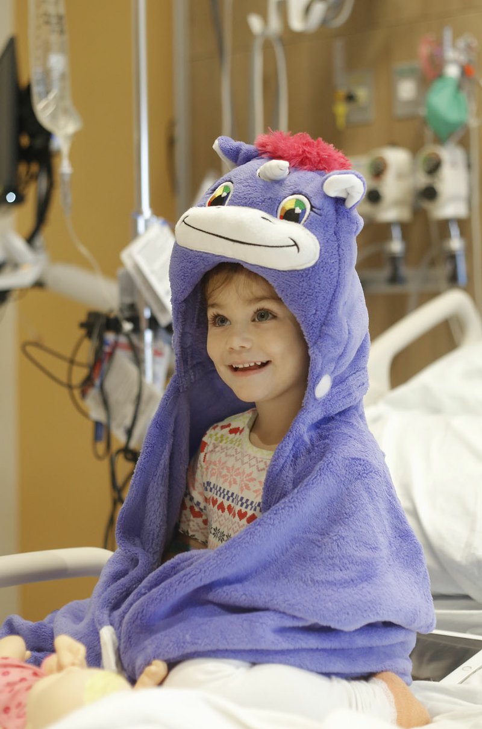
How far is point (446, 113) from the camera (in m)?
2.213
